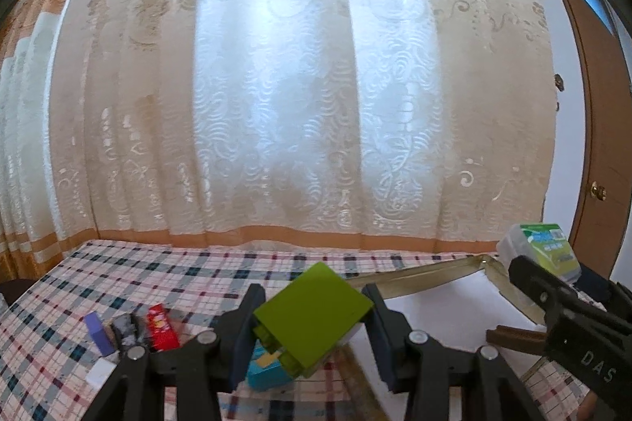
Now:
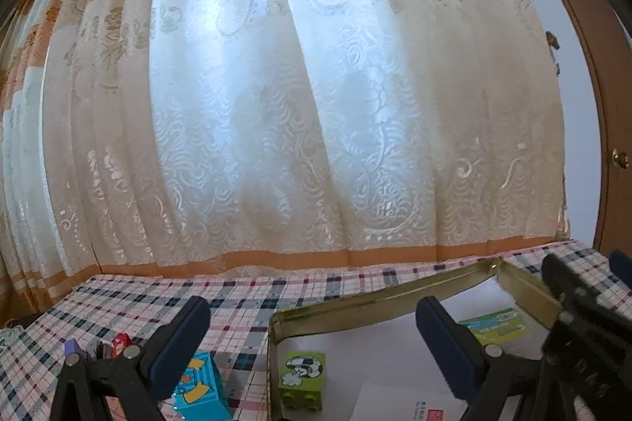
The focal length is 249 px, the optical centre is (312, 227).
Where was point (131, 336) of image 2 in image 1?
[155, 307]
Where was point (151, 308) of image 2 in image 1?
[170, 277]
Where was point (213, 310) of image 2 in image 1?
[241, 281]
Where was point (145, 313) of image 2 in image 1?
[164, 283]
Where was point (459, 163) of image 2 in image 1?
[464, 174]
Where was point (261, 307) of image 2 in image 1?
[290, 279]
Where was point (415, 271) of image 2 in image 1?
[416, 258]
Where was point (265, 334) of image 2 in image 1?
hidden
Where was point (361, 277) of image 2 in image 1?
[373, 259]
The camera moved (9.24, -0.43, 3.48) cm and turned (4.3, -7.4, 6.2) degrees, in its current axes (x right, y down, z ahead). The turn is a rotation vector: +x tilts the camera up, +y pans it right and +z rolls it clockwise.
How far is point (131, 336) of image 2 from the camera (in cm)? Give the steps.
In image 1: (155, 307)
Lens distortion: too large to triangulate
Depth by eye: about 25.4 cm
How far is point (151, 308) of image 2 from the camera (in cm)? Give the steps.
In image 1: (170, 277)
Lens distortion: too large to triangulate
Depth by eye: about 32.6 cm
